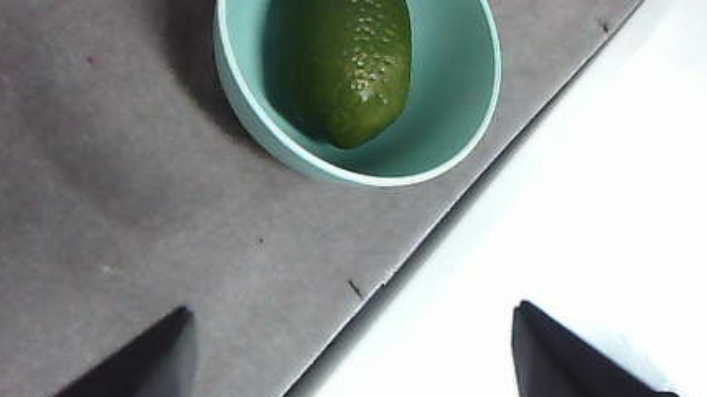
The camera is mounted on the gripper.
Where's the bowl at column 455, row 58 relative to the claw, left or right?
Right
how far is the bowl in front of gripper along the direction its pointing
21.5cm
